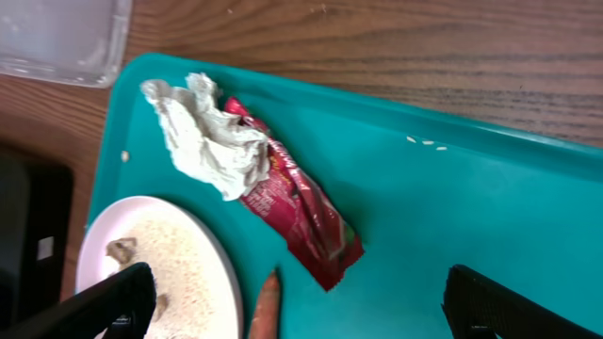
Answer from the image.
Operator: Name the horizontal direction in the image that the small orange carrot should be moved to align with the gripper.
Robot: Right.
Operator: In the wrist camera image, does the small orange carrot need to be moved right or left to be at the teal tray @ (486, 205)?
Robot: Right.
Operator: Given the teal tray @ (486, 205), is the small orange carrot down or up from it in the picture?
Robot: Down.
